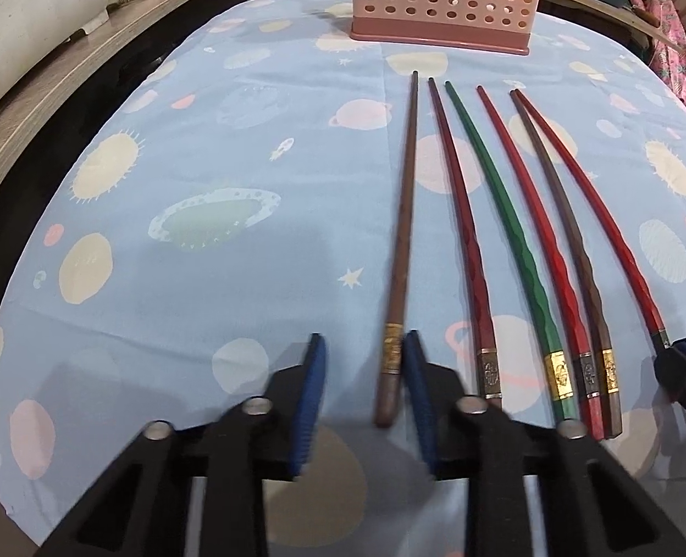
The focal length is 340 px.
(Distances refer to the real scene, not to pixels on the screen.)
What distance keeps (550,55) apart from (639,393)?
0.336 metres

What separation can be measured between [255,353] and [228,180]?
10.0 centimetres

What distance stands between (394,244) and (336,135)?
3.26 inches

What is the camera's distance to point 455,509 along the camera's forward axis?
97 millimetres

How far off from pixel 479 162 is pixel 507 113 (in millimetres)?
65

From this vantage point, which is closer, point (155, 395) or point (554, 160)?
point (155, 395)

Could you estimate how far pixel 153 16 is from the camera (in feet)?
0.803

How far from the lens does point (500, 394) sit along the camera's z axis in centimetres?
11.4

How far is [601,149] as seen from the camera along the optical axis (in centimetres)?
17.7

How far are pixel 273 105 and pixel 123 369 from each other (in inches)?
7.44

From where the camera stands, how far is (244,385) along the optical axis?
12.5 cm

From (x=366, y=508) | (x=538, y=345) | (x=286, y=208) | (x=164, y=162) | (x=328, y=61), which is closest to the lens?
(x=366, y=508)

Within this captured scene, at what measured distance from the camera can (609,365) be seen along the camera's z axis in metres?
0.110

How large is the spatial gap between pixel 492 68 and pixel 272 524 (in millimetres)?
333

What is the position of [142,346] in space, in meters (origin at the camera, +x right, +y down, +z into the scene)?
(-0.092, 0.032, 0.133)

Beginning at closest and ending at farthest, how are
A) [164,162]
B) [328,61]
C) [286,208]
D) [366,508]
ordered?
1. [366,508]
2. [286,208]
3. [164,162]
4. [328,61]

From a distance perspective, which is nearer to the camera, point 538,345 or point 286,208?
point 538,345

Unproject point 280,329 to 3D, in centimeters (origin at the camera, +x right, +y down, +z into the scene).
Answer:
(-2.6, 2.1, 13.5)

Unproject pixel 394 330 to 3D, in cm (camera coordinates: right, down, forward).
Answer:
(2.0, 2.1, 13.2)

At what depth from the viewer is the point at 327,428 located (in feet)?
0.380

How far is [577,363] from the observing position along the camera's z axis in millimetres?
114

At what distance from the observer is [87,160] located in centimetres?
20.3

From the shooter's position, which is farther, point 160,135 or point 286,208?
point 160,135
